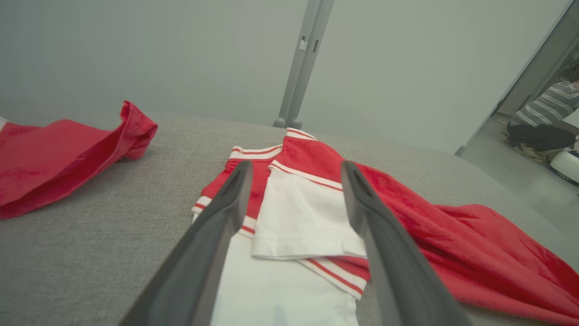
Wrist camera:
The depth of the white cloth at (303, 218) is 21.6 centimetres.
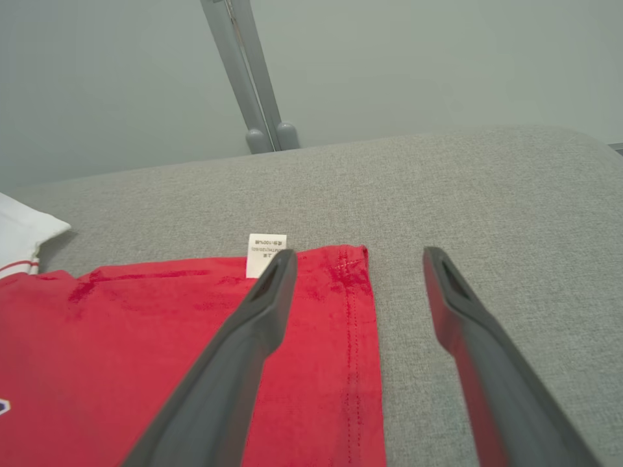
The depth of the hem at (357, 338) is 18.9 centimetres.
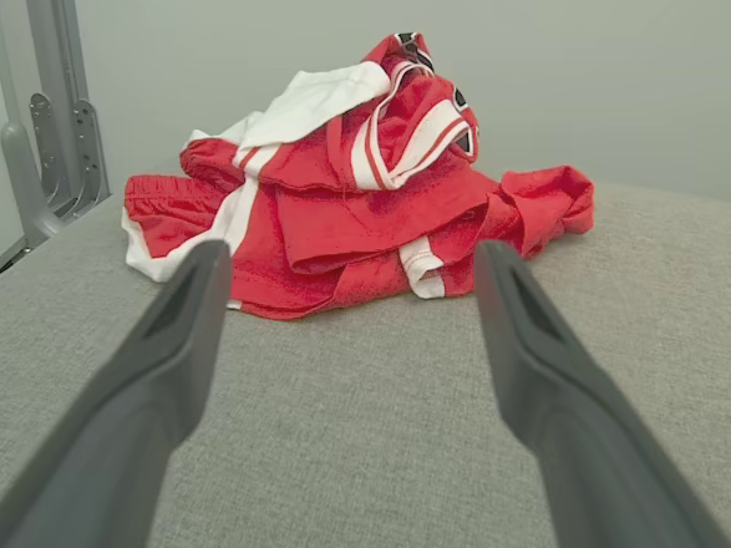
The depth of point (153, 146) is 85.1 centimetres.
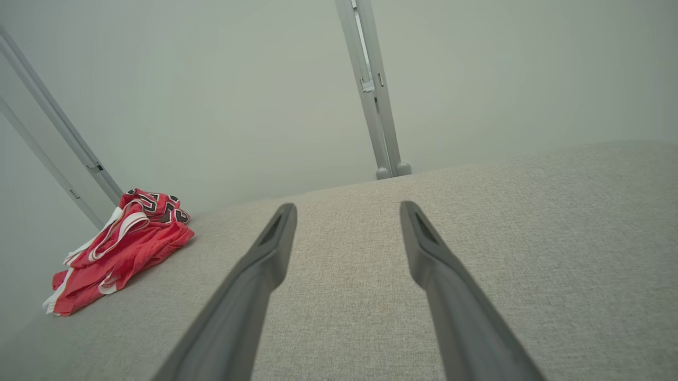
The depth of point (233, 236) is 42.3 centimetres.
